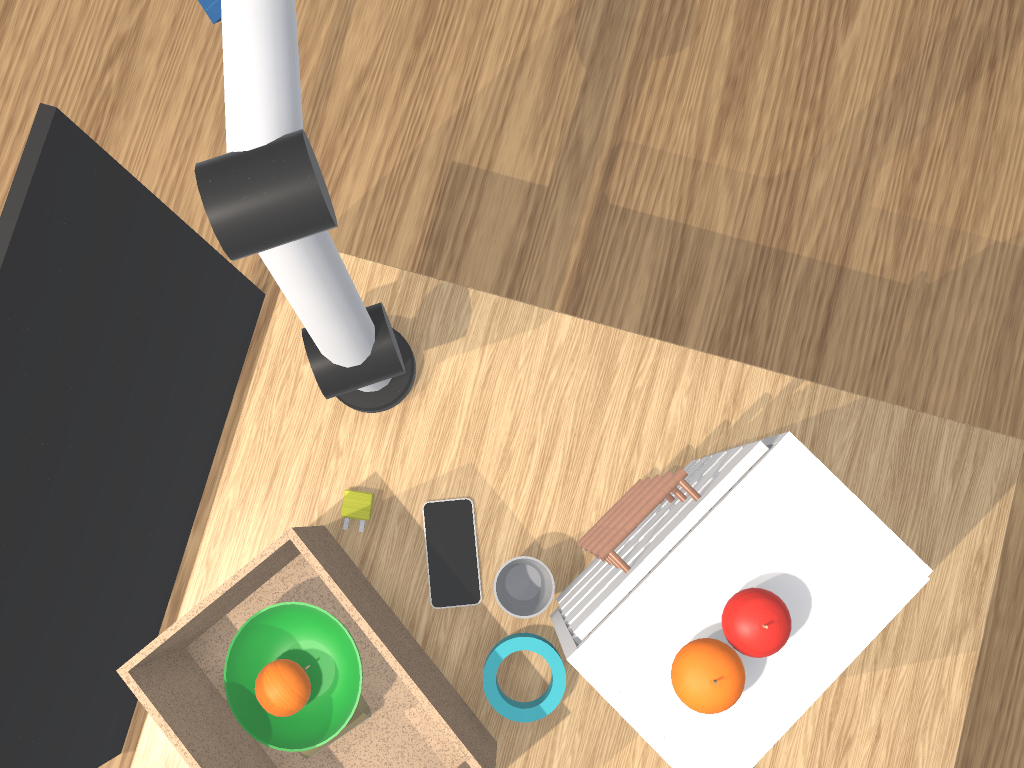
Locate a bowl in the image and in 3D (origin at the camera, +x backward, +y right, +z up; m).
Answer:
[305, 647], at (-1.381, -0.274, -0.349)

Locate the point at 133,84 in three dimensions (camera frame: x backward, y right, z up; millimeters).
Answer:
(-2274, -827, 654)

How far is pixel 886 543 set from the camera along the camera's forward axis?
1014mm

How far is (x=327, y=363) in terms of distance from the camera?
1263 millimetres

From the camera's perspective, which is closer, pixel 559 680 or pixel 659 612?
pixel 659 612

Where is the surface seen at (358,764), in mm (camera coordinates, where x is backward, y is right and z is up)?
(-1412, -208, -516)

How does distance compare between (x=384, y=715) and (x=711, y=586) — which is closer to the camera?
(x=711, y=586)

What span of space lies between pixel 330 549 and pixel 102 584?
604 mm

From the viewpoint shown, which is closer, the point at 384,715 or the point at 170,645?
the point at 170,645

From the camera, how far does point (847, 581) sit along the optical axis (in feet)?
3.315

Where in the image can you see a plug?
(357, 507)

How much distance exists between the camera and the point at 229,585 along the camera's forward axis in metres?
1.228

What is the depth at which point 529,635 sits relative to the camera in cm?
140.9

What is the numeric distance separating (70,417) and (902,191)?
5.654ft

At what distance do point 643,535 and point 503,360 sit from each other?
1.270 feet

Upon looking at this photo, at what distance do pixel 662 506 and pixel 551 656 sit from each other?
10.53 inches

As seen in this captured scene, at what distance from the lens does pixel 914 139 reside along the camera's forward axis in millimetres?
2260

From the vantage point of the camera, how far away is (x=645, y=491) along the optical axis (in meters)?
1.236

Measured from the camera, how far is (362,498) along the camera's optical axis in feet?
4.736
